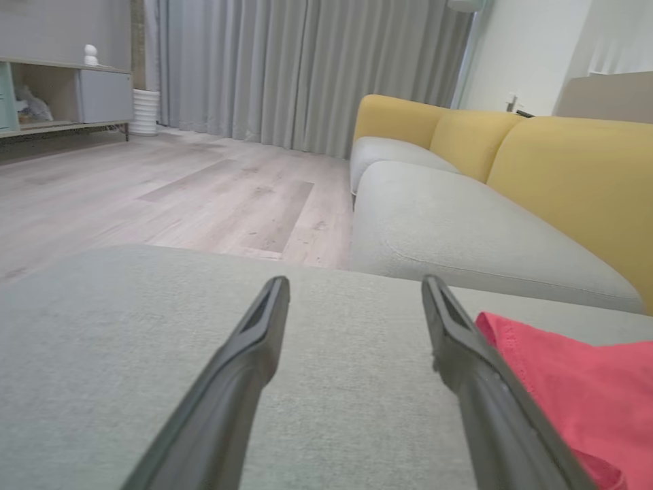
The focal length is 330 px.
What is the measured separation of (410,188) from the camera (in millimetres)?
965

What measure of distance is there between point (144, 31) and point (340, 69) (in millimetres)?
1668

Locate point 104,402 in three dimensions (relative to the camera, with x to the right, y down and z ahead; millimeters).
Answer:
(-132, 93, 198)

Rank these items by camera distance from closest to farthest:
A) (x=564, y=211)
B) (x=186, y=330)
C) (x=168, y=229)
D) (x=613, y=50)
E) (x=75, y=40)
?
1. (x=186, y=330)
2. (x=564, y=211)
3. (x=168, y=229)
4. (x=613, y=50)
5. (x=75, y=40)

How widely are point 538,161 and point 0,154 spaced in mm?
2616

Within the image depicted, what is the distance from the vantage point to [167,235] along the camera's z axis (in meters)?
1.255

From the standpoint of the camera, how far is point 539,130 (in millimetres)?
1220

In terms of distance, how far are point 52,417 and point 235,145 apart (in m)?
3.285

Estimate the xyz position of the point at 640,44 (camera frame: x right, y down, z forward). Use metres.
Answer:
(1.443, -0.932, 1.387)

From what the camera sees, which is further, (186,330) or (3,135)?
(3,135)

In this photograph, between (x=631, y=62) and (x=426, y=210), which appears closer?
(x=426, y=210)

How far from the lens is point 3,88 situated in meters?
1.583

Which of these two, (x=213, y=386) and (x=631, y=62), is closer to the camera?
(x=213, y=386)

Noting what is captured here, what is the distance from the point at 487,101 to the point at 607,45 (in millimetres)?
1007

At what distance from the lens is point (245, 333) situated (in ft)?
0.267

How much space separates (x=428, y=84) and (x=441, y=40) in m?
0.402

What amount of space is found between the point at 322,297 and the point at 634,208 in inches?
32.96

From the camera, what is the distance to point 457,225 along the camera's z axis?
2.281 feet

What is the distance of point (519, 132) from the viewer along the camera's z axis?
1355mm

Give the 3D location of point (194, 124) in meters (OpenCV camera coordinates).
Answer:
(-1.350, -1.237, 3.546)

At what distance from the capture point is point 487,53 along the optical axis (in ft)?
8.497

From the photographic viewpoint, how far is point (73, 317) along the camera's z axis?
0.271 m

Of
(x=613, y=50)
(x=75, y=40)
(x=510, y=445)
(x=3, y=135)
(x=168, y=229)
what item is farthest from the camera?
(x=75, y=40)
